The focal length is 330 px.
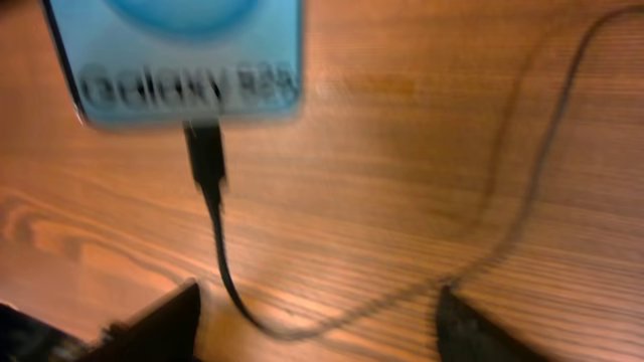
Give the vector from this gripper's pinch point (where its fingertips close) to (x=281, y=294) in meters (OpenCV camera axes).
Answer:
(-0.041, 0.092, 0.267)

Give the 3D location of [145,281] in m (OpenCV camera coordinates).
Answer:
(-0.240, 0.140, 0.449)

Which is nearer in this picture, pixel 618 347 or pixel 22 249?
pixel 618 347

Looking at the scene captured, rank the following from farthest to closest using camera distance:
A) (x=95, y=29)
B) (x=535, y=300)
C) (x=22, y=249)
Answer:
(x=22, y=249)
(x=535, y=300)
(x=95, y=29)

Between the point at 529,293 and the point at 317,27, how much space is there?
29.4 cm

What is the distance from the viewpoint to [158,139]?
0.401 meters

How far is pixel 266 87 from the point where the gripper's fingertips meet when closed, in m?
0.068

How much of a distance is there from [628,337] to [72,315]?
27.88 inches

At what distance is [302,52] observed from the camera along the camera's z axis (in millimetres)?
107

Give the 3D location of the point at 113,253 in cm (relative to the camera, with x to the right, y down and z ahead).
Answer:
(-29.7, 10.7, 46.8)

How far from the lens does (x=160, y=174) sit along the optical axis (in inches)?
16.09

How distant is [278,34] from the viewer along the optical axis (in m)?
0.101

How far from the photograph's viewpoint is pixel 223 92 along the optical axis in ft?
0.338

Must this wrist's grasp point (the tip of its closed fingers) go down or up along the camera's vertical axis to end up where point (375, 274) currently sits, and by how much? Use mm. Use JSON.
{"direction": "down", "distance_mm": 56}

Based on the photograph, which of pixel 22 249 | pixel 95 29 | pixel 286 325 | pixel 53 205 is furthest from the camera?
pixel 22 249

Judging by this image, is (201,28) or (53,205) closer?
(201,28)

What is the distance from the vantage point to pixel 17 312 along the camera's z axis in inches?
23.88

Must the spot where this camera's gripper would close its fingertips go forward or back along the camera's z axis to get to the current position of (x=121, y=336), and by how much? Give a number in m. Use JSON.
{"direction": "back", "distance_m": 0.034}

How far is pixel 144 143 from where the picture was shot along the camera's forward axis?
1.353 ft

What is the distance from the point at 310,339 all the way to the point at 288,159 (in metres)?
0.198

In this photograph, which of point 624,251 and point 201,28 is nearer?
point 201,28

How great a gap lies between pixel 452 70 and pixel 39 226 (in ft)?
2.142

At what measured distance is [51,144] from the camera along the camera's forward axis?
0.490 m

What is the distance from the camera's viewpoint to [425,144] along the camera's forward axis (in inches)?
11.00

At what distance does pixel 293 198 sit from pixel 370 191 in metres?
0.082

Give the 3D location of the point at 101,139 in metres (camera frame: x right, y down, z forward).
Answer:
(-0.298, -0.056, 0.443)

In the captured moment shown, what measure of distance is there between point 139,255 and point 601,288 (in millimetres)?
503
